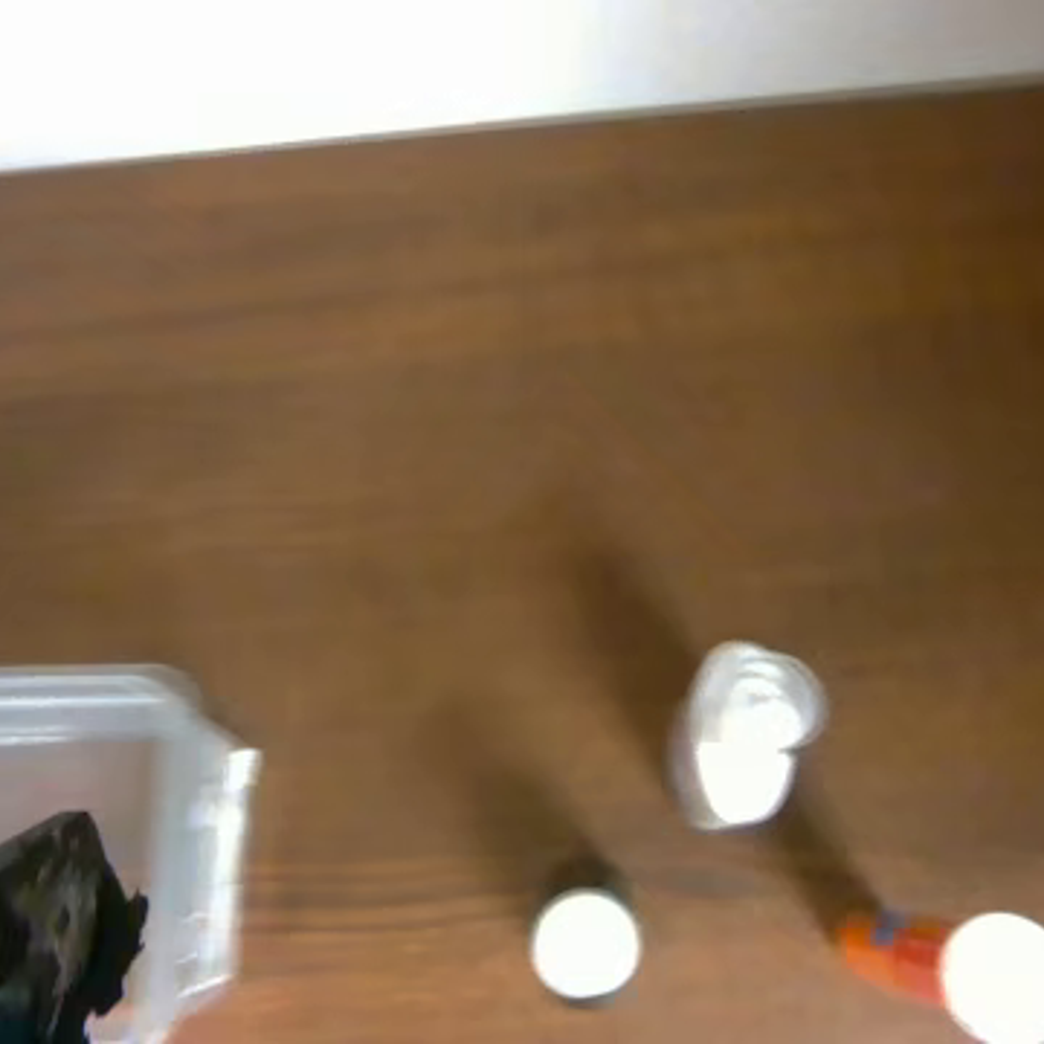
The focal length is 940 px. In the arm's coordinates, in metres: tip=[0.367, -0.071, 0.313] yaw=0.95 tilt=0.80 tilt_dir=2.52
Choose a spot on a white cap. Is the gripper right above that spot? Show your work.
White cap: pixel (584, 938)
Going straight down, the gripper lands at: (561, 876)
Offset right in the picture: about 0.007 m
Offset up in the picture: about -0.018 m
Picture right, in the arm's axes = (cos(yaw), sin(yaw)) = (cos(0.95), sin(0.95)) = (0.582, 0.813)
Picture up, in the arm's axes = (-sin(yaw), cos(yaw)) = (-0.813, 0.582)
Move = offset right * picture right + offset up * picture up = 0.007 * (0.582, 0.813) + (-0.018) * (-0.813, 0.582) = (0.019, -0.005) m
Goal = tip + move = (0.367, -0.071) + (0.019, -0.005) = (0.386, -0.076) m
Length of the move = sqrt(0.019^2 + (-0.005)^2) = 0.01965 m
Lined up (within 0.02 m)? 0.01965 < 0.02, so yes
